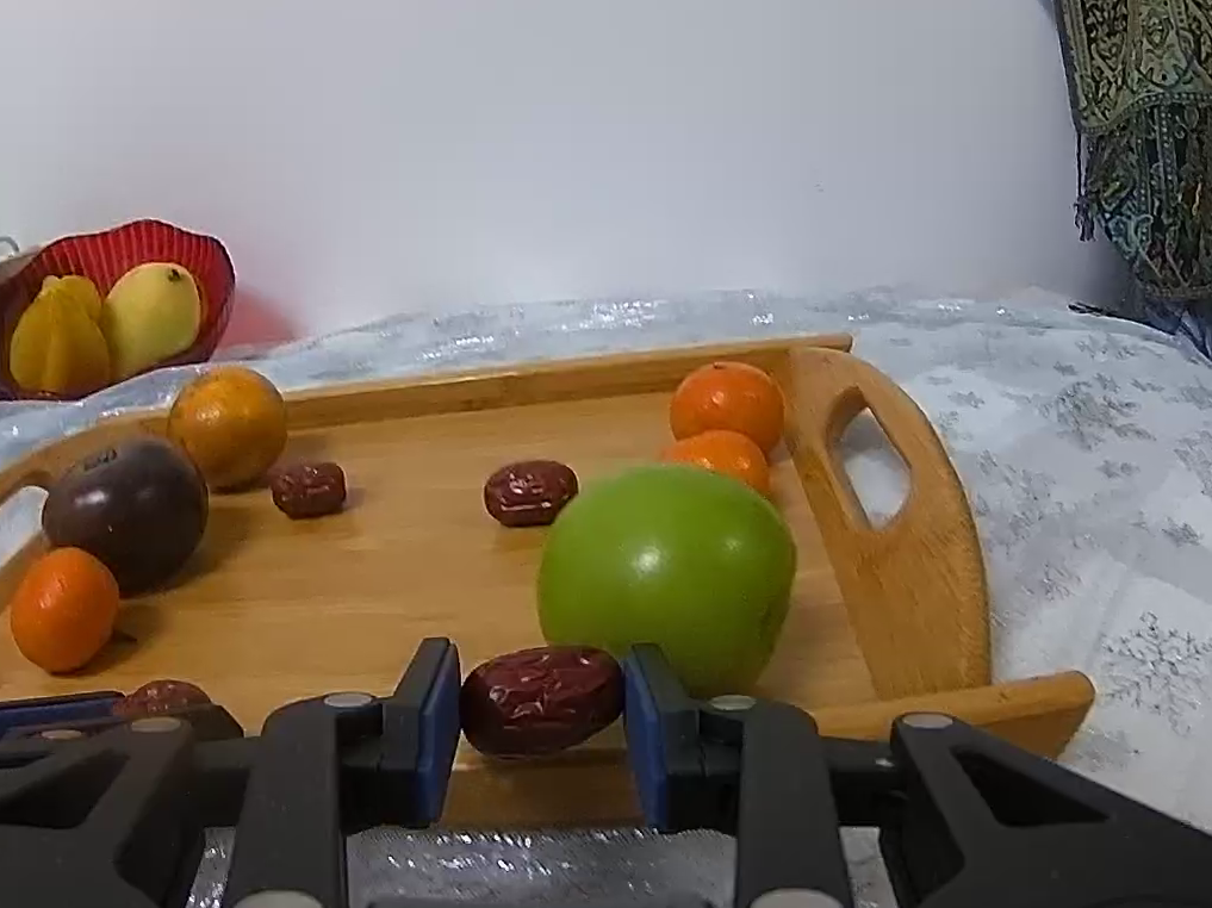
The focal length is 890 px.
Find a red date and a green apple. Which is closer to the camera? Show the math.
Red date: pixel (535, 698), depth ≈ 13.3 cm
Green apple: pixel (673, 559), depth ≈ 18.4 cm
Depths: 13.3 < 18.4
Answer: red date
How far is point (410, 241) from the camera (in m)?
0.745
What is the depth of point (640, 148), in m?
0.693
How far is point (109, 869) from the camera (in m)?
0.059
